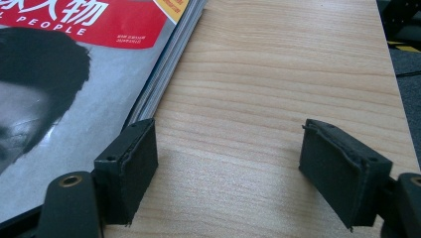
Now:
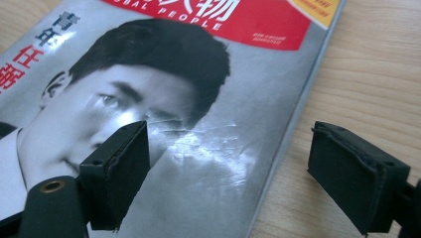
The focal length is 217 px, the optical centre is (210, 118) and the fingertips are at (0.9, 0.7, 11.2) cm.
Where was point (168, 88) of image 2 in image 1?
[16, 101]
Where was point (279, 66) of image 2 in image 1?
[135, 65]
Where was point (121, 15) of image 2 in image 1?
out of view
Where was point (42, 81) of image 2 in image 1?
out of view
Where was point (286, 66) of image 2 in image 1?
[141, 64]
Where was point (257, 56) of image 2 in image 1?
[118, 57]
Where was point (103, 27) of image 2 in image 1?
out of view
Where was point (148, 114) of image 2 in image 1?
out of view
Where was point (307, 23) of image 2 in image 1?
[164, 20]
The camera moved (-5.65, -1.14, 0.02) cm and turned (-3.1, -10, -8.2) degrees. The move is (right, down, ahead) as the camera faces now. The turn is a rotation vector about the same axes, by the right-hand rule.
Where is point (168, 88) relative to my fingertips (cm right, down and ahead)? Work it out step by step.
Match in image 1: (16, 101)
Lens distortion: small
Without the rotation = (16, 101) rotated by (3.1, 10, 8.2) degrees = (79, 70)
Disparity in x = 79 - 168 = -89 px
Pixels from centre = 79 - 210 = -131 px
Depth = (focal length * move right - pixels from centre * move ahead) / disparity = (217 * (-5.65) - (-131) * 0.02) / (-89) = (-1226.05 - (-2.62)) / (-89) = -1223.43 / (-89) = 13.7 cm
Right of the camera = (x - centre x) * depth / focal length = (168 - 210) * 13.7 / 217 = -2.7 cm
Down from the camera = (y - centre y) * depth / focal length = (88 - 118) * 13.7 / 217 = -1.9 cm
From the fingertips = (right, down, depth) - fingertips = (-2.7, -1.9, 13.7) - (0.9, 0.7, 11.2) = (-3.6, -2.6, 2.5) cm
Is that point where the fingertips would close? no
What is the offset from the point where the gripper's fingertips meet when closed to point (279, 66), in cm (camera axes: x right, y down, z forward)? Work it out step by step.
Match in image 1: (135, 65)
Lens distortion: small
Without the rotation = (135, 65) rotated by (3.1, 10, 8.2) degrees = (183, 48)
Disparity in x = 183 - 279 = -96 px
Pixels from centre = 183 - 210 = -27 px
Depth = (focal length * move right - pixels from centre * move ahead) / disparity = (217 * (-5.65) - (-27) * 0.02) / (-96) = (-1226.05 - (-0.54)) / (-96) = -1225.51 / (-96) = 12.8 cm
Right of the camera = (x - centre x) * depth / focal length = (279 - 210) * 12.8 / 217 = 4.1 cm
Down from the camera = (y - centre y) * depth / focal length = (66 - 118) * 12.8 / 217 = -3.1 cm
From the fingertips = (right, down, depth) - fingertips = (4.1, -3.1, 12.8) - (0.9, 0.7, 11.2) = (3.2, -3.8, 1.6) cm
Is that point where the fingertips would close? no
